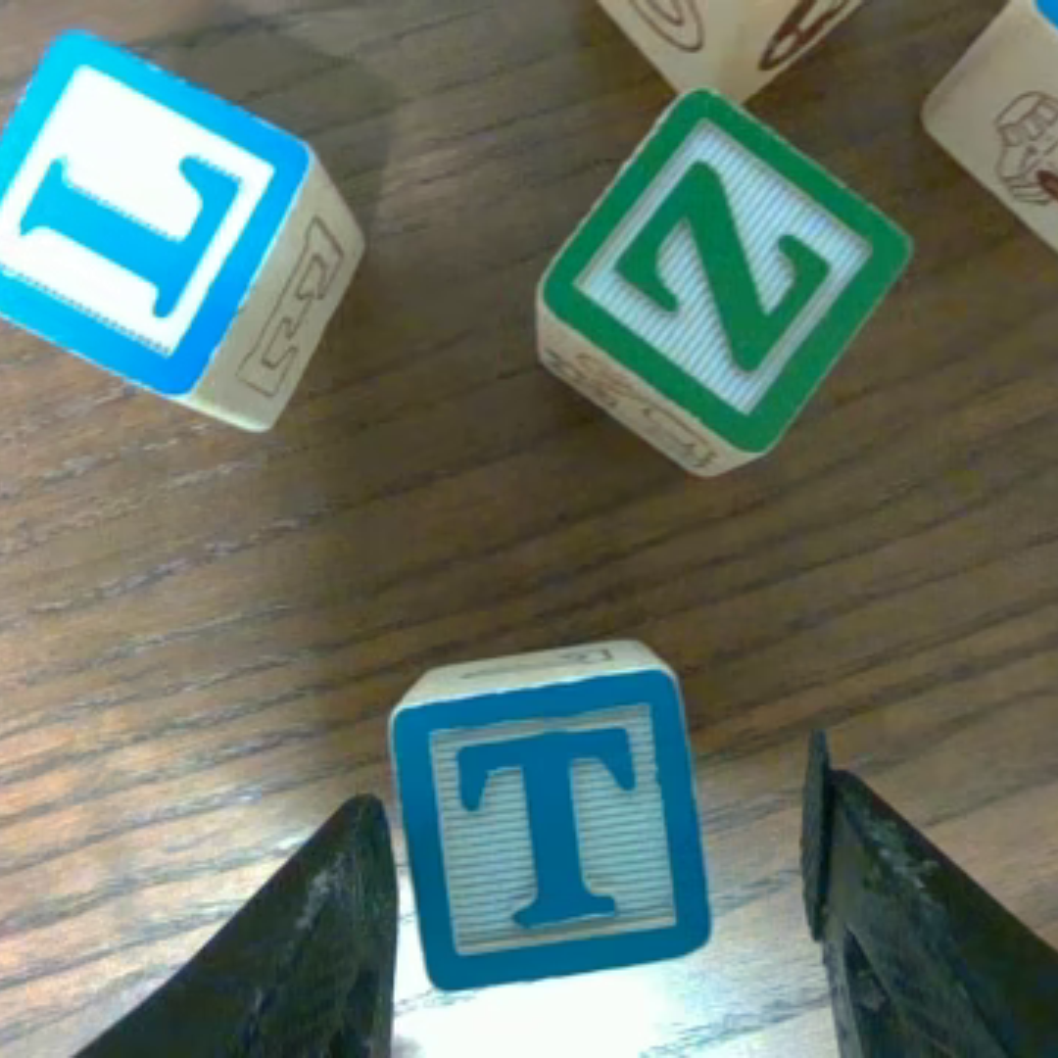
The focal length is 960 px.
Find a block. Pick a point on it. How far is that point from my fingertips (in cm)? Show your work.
Where the fingertips would meet: at (579, 875), depth: about 9.5 cm
Block: at (157, 236), depth: about 9.7 cm
Forward = object depth - fingertip depth = 9.7 - 9.5 = 0.2 cm
Right of the fingertips: about -4.3 cm
Down from the fingertips: about -6.4 cm
Total distance = sqrt(forward^2 + right^2 + down^2) = sqrt(0.2^2 + (-4.3)^2 + (-6.4)^2) = 7.7 cm
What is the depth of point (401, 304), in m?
0.128
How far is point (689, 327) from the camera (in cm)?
10.0
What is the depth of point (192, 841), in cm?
12.5
